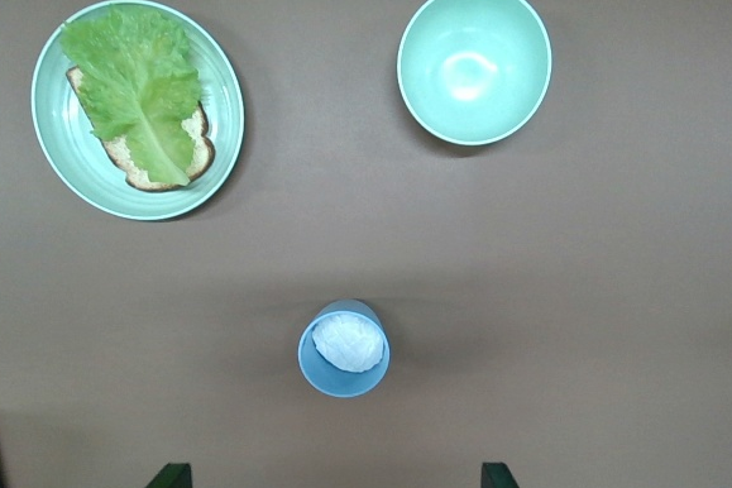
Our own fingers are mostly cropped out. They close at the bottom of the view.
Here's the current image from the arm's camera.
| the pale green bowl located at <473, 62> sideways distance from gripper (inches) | right by 4.3 |
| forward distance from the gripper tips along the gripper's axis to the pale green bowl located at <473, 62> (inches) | 12.7 |
